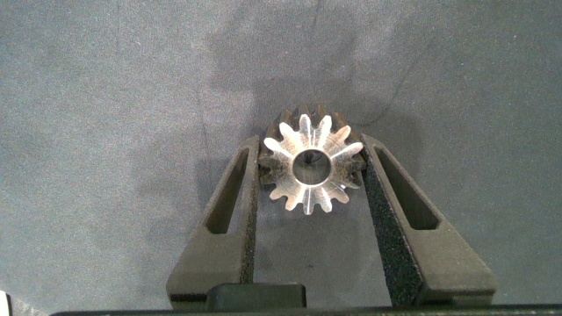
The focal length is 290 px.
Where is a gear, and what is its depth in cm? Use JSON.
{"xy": [313, 162], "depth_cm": 12.0}
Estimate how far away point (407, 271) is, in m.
0.071
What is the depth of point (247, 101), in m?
0.125
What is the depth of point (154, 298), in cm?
17.1
